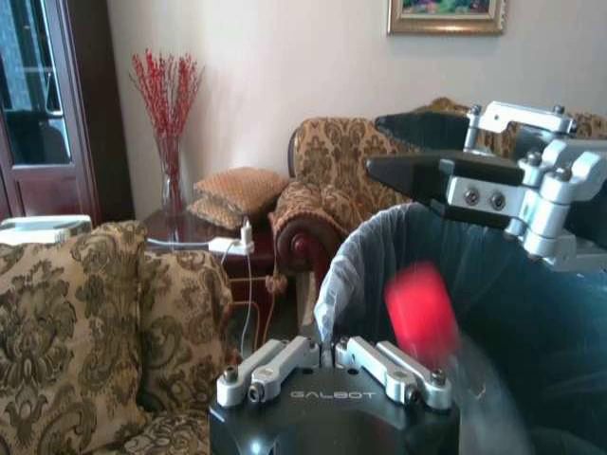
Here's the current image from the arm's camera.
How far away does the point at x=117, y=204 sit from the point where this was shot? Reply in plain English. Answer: From the lens, the point at x=117, y=204 is about 195 cm away.
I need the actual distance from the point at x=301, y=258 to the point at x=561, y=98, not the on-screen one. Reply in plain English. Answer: Taking depth into account, the point at x=301, y=258 and the point at x=561, y=98 are 217 cm apart.
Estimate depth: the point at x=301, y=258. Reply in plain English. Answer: The picture puts the point at x=301, y=258 at a depth of 135 cm.
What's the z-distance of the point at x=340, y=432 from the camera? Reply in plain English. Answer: Relative to the camera, the point at x=340, y=432 sits at a depth of 11 cm.
